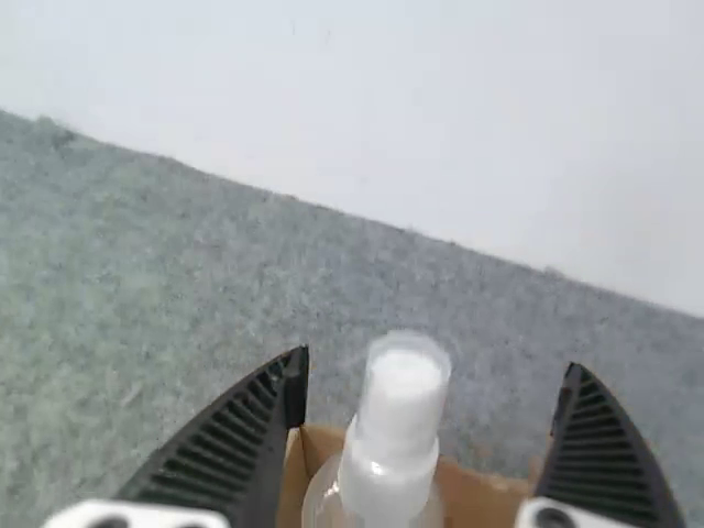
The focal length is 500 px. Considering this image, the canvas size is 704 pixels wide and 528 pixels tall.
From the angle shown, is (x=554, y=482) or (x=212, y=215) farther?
(x=212, y=215)

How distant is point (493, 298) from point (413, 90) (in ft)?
0.441

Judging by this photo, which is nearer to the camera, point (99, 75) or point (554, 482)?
point (554, 482)

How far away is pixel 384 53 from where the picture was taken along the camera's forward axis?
0.285 metres

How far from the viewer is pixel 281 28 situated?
29.9cm

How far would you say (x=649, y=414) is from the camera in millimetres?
265

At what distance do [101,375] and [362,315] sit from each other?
14.7 cm

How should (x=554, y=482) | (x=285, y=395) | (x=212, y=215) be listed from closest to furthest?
(x=554, y=482) < (x=285, y=395) < (x=212, y=215)

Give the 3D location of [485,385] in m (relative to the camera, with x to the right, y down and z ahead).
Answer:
(0.075, 0.067, 0.272)

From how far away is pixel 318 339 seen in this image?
0.287 metres

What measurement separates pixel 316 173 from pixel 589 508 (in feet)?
0.990

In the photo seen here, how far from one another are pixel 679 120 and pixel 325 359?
0.723 feet

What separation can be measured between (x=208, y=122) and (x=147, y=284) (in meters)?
0.127

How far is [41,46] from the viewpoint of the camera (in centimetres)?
37.3

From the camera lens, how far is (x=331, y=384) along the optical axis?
0.880 feet

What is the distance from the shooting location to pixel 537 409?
0.263m

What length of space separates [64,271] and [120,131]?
0.445 ft

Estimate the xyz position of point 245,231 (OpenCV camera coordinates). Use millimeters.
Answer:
(-70, -21, 340)

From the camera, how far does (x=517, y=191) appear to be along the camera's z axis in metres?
0.310

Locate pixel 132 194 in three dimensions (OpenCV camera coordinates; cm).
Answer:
(-15.5, -4.9, 36.1)

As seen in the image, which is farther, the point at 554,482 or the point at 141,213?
the point at 141,213

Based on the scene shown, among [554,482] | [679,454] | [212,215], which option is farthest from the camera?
[212,215]

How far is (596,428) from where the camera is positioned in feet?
0.291
